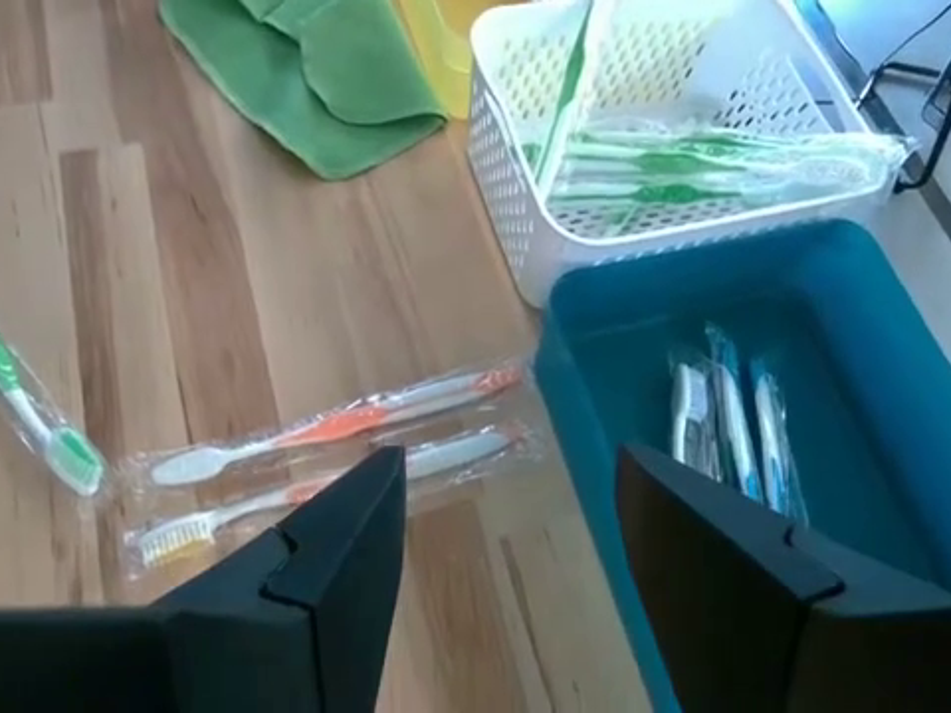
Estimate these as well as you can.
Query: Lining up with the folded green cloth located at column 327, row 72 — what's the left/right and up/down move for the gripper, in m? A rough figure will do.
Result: left by 0.09, up by 0.08
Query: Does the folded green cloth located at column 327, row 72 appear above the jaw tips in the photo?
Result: yes
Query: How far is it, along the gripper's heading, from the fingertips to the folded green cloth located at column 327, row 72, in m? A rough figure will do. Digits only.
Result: 0.34
